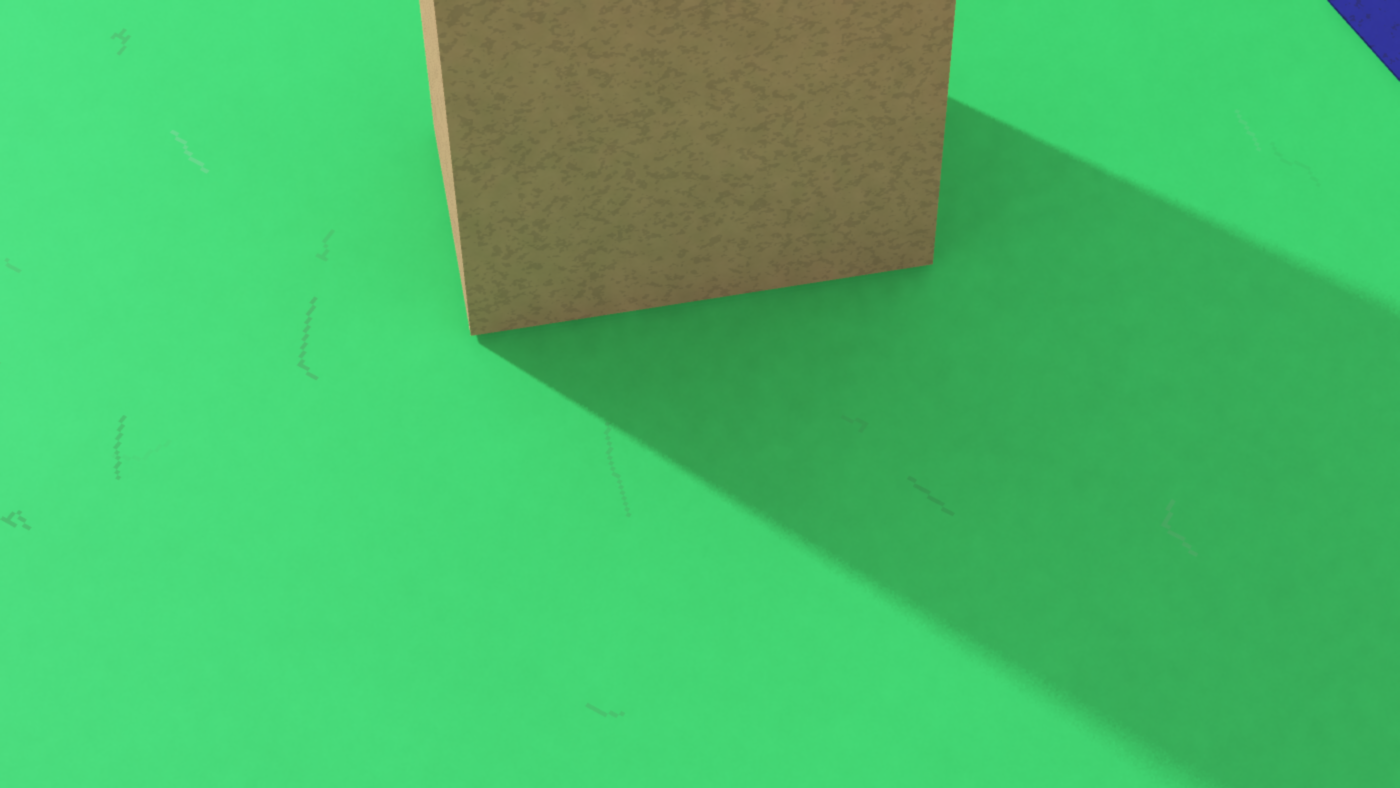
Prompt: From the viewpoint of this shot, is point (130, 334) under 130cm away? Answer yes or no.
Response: Yes.

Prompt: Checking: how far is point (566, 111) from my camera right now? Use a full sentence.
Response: Point (566, 111) has a depth from the camera of 51.4cm.

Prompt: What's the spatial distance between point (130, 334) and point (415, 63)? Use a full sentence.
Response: The real-world distance between point (130, 334) and point (415, 63) is approximately 6.8cm.

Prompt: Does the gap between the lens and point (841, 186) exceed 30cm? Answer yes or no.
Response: Yes.

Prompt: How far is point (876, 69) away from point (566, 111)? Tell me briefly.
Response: Straight-line distance, point (876, 69) to point (566, 111): 4.6cm.

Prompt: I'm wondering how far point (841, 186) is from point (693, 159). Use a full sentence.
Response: A string stretched from point (693, 159) to point (841, 186) would measure 2.6cm.

